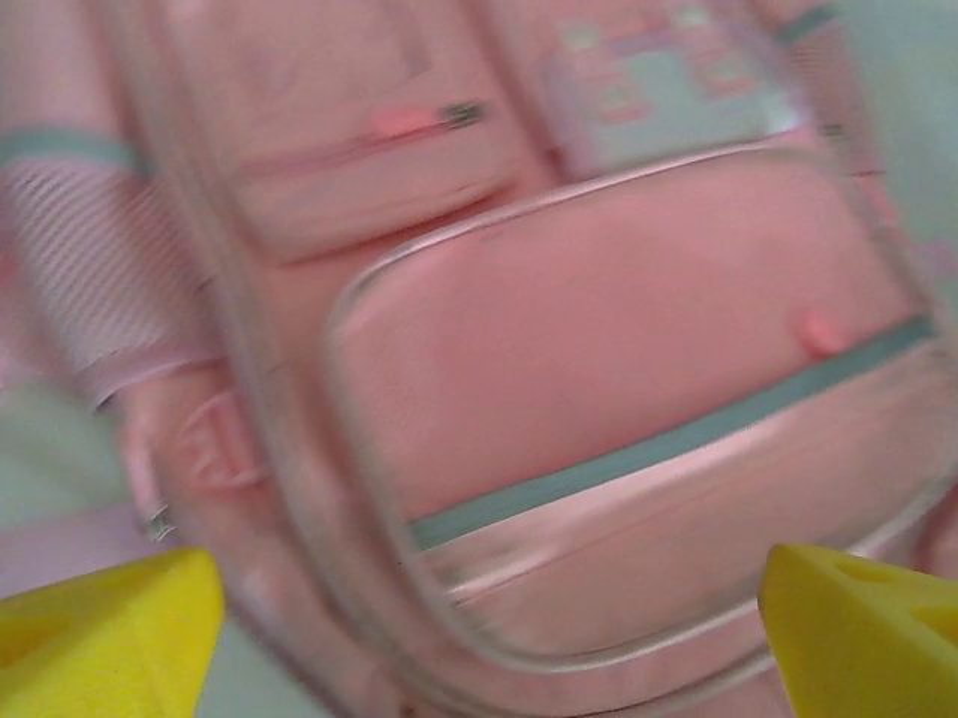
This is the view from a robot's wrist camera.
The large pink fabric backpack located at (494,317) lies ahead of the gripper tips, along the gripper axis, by 0.12 m.
